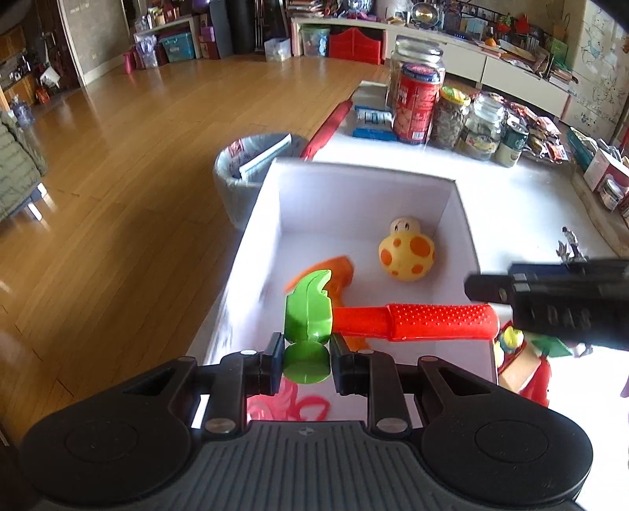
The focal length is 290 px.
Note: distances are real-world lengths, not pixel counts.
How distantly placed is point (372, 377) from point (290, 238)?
0.290 metres

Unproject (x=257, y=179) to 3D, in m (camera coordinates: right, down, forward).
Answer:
(-0.095, -0.175, 0.528)

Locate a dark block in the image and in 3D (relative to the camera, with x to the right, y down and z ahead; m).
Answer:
[550, 302], at (0.088, 0.011, 0.079)

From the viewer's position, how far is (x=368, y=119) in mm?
529

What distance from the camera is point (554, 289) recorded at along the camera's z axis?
0.079 metres

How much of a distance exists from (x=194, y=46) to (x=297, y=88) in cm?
154.1

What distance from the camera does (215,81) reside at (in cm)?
155.0

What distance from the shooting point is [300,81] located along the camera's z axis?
4.723ft

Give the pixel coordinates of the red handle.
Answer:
(416, 322)

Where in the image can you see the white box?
[365, 175]

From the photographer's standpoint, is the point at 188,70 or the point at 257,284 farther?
the point at 188,70

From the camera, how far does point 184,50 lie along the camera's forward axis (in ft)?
6.445

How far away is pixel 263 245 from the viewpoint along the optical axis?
285 millimetres

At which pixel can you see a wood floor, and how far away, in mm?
(117,157), 1083 mm

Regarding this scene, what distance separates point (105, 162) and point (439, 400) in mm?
1509

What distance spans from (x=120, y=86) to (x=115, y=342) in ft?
8.615

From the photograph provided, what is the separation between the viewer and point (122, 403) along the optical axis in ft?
0.197

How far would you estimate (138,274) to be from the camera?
707 mm

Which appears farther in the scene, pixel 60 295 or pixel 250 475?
pixel 60 295

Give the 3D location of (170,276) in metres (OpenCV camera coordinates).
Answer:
(-0.355, 0.011, 0.700)

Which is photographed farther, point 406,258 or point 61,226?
point 61,226
